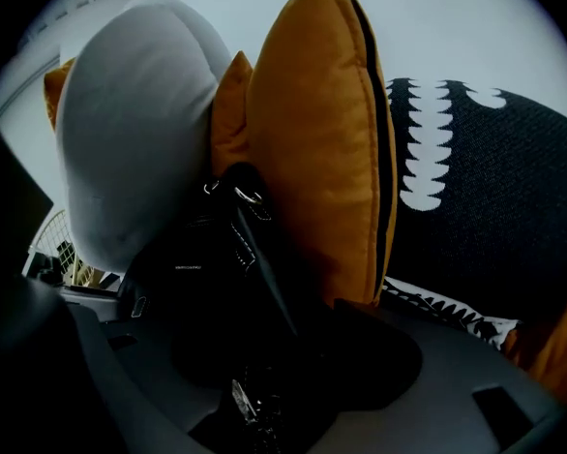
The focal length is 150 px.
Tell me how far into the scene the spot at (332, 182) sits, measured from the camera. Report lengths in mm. 92
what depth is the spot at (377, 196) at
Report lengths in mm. 89
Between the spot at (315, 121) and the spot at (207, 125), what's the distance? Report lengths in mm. 211
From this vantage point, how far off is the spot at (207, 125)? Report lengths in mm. 199
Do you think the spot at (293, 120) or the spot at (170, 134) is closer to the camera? spot at (293, 120)
